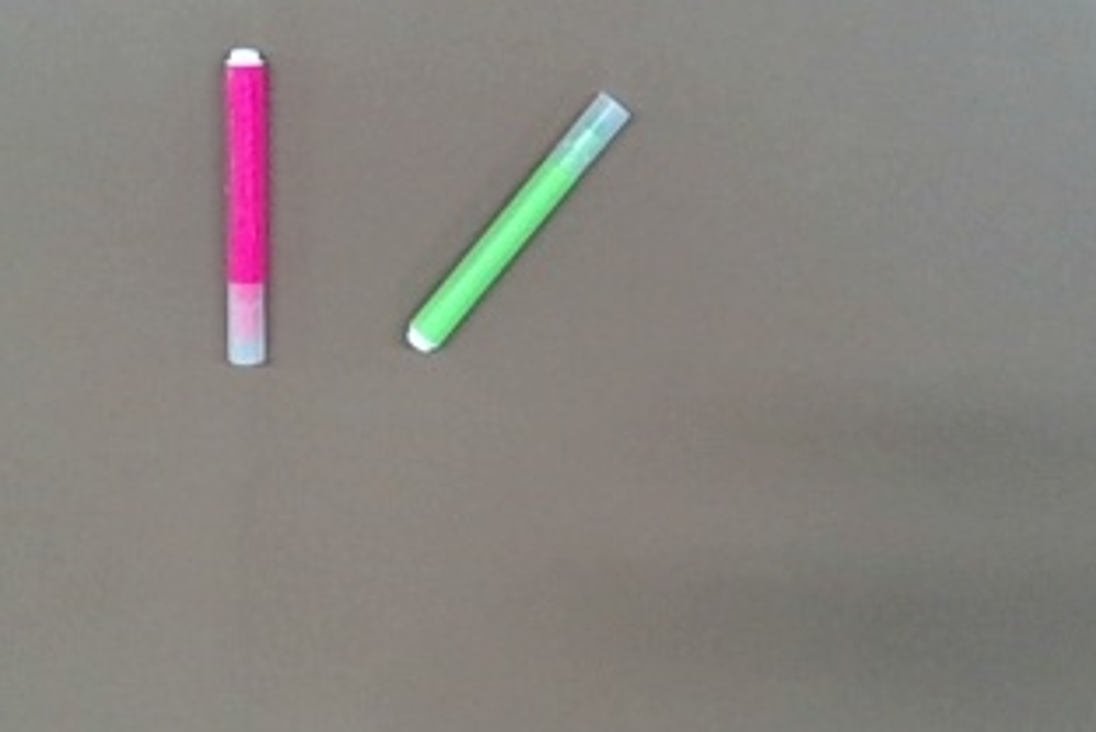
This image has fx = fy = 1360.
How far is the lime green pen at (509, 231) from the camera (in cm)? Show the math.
Actual size ≈ 13.5 cm
Endpoints: (412, 349), (618, 101)
Size in the image = √((618 - 412)² + (349 - 101)²) = 322 px
Depth = focal length × actual size / size in the image = 1360 × 13.5 / 322 = 57.0 cm
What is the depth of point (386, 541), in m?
0.613
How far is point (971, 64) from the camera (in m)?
0.558
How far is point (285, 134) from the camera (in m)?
0.573
